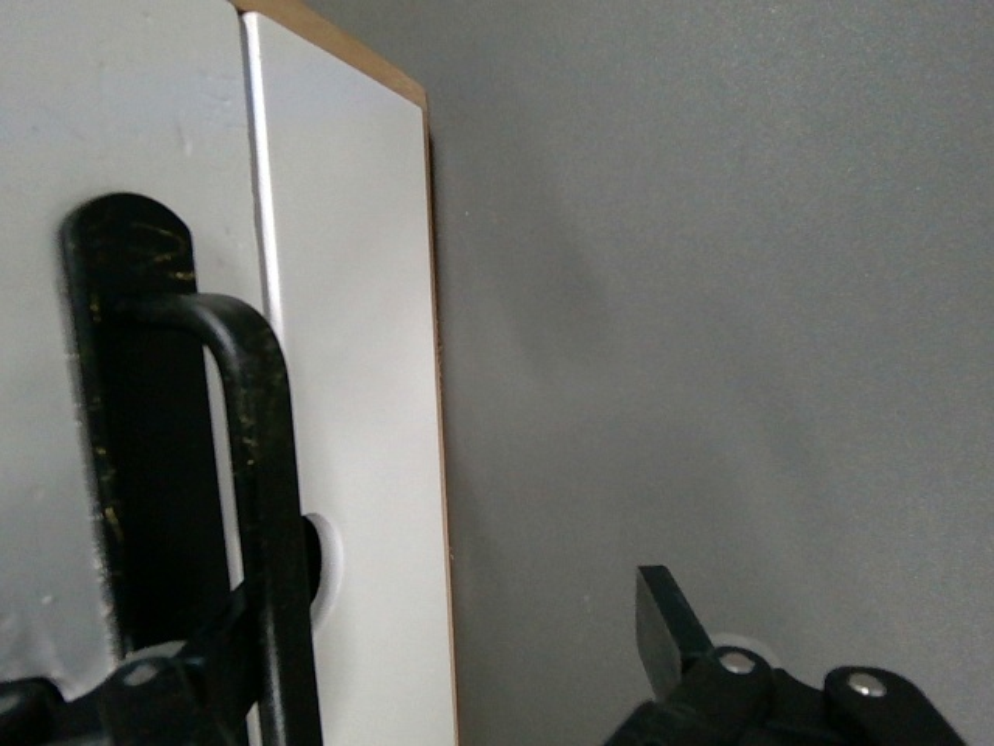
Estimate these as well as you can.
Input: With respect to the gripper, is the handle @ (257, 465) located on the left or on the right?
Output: I'd say left.
